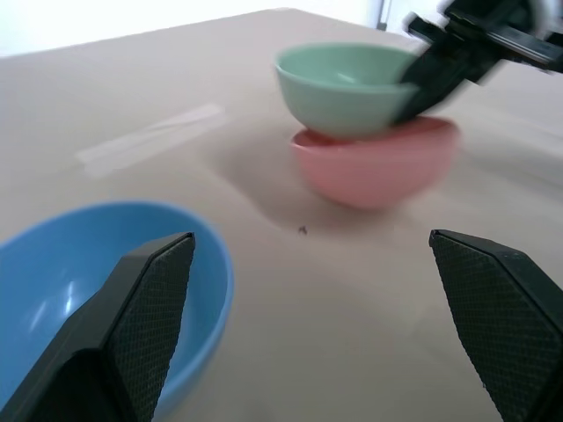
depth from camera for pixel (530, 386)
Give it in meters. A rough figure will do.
0.06 m
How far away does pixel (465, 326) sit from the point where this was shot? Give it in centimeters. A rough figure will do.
8 cm
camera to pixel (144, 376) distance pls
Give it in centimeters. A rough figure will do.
7 cm
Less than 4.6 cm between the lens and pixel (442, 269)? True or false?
false
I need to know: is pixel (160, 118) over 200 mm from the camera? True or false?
true
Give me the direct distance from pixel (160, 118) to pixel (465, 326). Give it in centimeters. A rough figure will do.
41 cm
